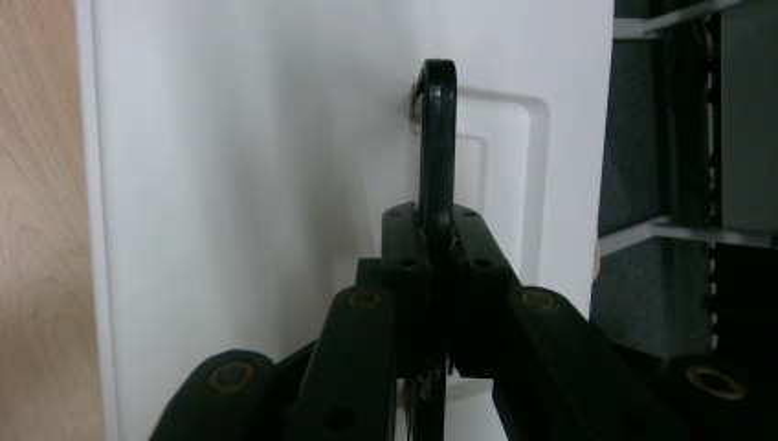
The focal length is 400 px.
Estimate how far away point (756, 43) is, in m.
1.198
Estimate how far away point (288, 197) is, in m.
0.170
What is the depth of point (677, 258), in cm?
174.0
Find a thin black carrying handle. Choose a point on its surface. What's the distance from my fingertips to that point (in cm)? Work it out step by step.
Where the fingertips would meet: at (419, 243), depth ≈ 11.2 cm
Thin black carrying handle: at (435, 85), depth ≈ 8.7 cm
Ahead = object depth − fingertip depth = 8.7 − 11.2 = -2.5 cm
Right of the fingertips ≈ 0.2 cm
Down from the fingertips ≈ -3.6 cm
Straight-line distance = √(ahead² + right² + down²) = √((-2.5)² + 0.2² + (-3.6)²) = 4.4 cm
